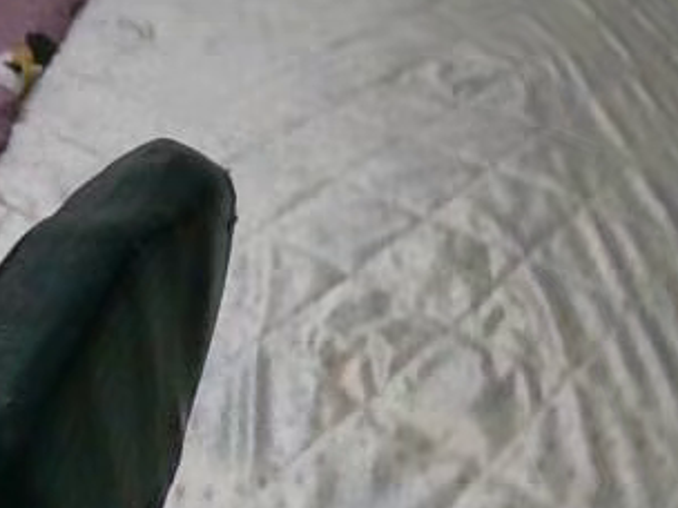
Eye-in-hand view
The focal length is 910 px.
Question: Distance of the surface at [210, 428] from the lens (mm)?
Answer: ~611 millimeters.

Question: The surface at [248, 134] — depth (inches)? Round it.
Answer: ~35 inches.

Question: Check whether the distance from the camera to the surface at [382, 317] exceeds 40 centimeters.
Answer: Yes.

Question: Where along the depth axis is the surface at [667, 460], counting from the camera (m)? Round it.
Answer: ~0.56 meters.

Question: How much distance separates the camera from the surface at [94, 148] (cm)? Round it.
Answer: ~89 centimeters.

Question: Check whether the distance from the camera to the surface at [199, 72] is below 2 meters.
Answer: Yes.

